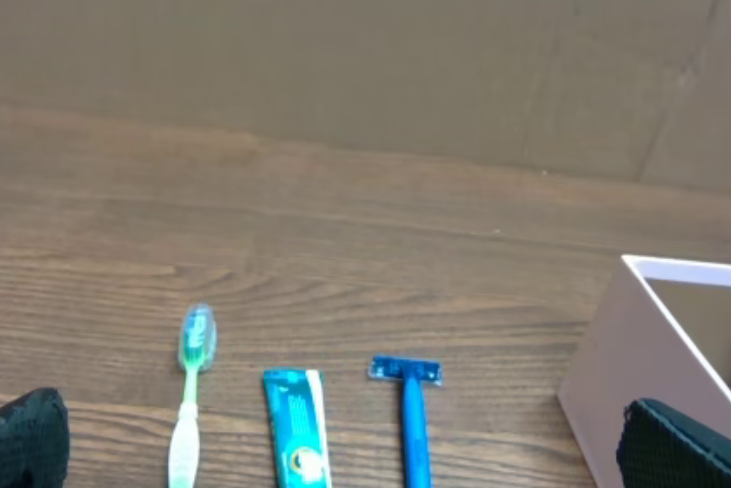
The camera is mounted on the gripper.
L/R offset to the toothpaste tube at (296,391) from the tips? Measure in centimetres. Format: JSON Count right as positive.
Answer: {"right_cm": -2.8}
please estimate depth for the toothpaste tube
Measure in centimetres. Format: JSON
Answer: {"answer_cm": 30.1}
